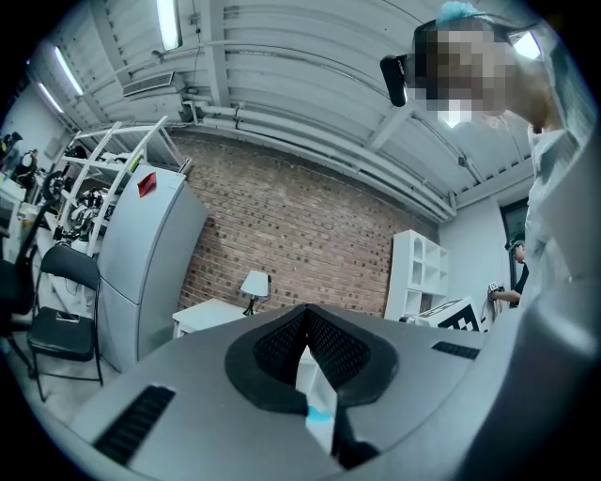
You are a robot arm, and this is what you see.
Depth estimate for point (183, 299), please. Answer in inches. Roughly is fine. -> 40 inches.
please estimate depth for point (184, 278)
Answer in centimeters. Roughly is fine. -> 107 centimeters.
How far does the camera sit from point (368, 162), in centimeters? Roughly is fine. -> 147 centimeters.
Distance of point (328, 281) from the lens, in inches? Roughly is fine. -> 53 inches.
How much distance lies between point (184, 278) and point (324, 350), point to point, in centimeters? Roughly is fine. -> 150 centimeters.
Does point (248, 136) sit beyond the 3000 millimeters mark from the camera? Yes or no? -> No.
